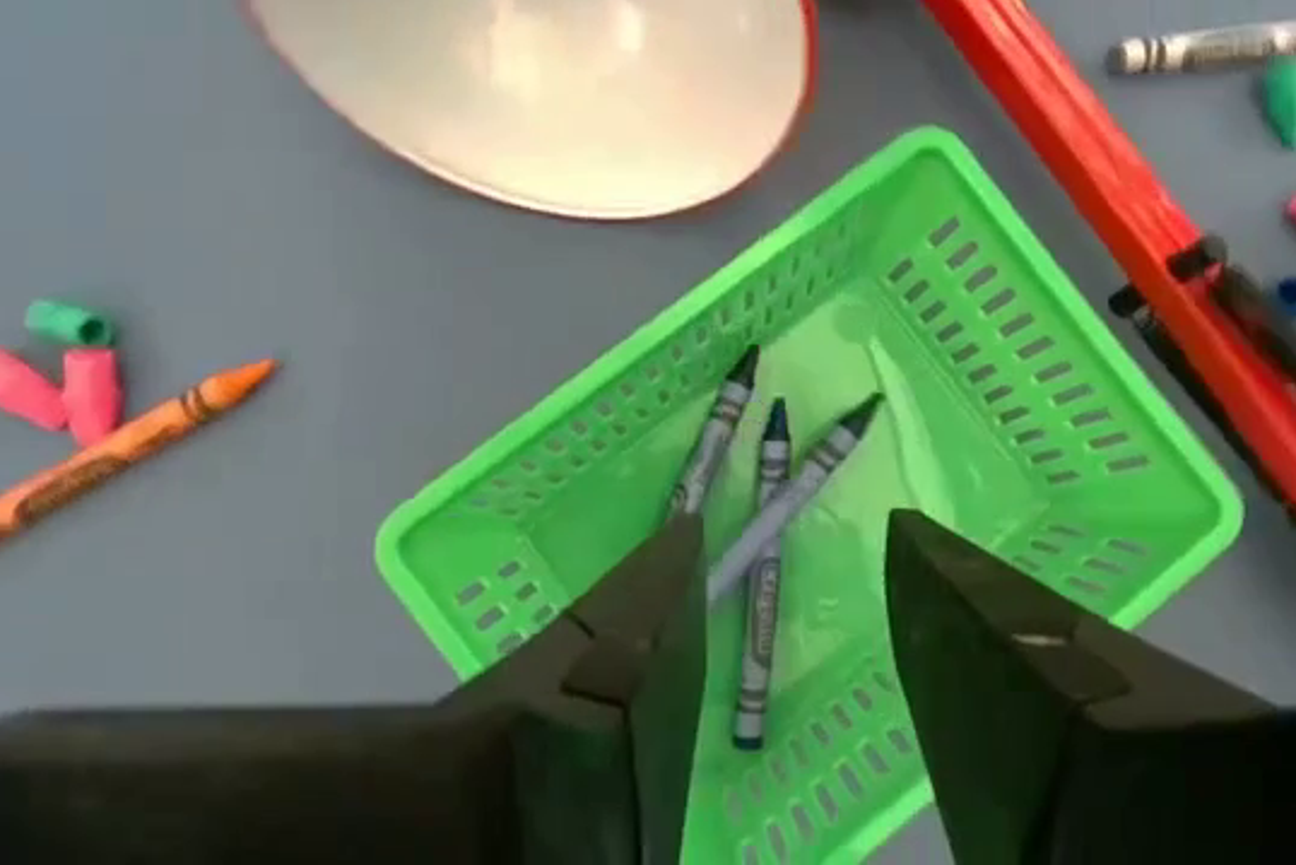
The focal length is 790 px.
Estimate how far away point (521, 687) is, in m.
0.06
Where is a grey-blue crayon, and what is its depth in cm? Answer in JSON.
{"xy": [822, 459], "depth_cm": 21.1}
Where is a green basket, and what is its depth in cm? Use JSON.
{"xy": [902, 295], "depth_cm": 21.5}
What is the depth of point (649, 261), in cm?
22.1
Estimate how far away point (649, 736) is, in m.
0.07
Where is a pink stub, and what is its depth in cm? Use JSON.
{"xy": [92, 386], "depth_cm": 20.0}
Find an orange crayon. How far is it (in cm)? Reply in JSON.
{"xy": [179, 415], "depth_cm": 20.3}
